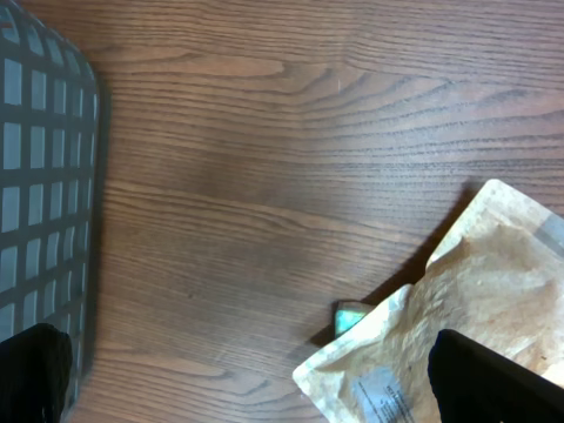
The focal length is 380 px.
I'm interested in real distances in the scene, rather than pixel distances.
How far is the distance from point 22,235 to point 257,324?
20.9 centimetres

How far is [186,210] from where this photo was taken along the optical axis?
13.49 inches

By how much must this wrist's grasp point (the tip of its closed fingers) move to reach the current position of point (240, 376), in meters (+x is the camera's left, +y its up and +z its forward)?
(0.030, -0.123, 0.264)

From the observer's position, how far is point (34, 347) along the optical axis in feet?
0.261

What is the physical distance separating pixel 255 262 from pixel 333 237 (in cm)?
7.2

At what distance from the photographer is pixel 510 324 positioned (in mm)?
242

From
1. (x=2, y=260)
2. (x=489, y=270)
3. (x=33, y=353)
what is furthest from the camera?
(x=489, y=270)

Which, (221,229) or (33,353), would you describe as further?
(221,229)

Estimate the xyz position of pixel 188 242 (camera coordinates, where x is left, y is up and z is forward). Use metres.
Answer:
(0.087, -0.029, 0.346)

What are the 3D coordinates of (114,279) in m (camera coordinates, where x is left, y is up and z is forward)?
(0.163, -0.066, 0.357)

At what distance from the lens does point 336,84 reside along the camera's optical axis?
0.319 metres

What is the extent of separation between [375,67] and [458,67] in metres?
0.063

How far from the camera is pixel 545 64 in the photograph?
30.5 cm

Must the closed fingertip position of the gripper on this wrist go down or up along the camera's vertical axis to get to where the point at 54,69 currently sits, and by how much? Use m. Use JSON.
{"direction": "up", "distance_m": 0.125}

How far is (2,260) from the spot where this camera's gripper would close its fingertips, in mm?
186

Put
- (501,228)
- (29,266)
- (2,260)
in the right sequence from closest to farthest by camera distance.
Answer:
(2,260) → (29,266) → (501,228)

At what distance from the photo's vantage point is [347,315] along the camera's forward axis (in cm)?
31.6

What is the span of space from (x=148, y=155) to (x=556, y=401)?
33.1 cm

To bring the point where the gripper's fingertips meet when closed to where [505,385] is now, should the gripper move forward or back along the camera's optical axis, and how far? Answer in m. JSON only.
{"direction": "back", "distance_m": 0.021}

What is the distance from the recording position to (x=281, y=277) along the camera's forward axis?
0.342 metres

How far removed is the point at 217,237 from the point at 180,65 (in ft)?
0.513

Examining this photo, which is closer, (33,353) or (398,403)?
(33,353)

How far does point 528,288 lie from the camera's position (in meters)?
0.246

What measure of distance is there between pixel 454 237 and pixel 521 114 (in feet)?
0.364

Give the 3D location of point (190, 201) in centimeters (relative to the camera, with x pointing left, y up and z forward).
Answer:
(8.3, 0.9, 34.1)

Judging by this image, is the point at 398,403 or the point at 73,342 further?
the point at 73,342

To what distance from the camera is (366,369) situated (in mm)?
290
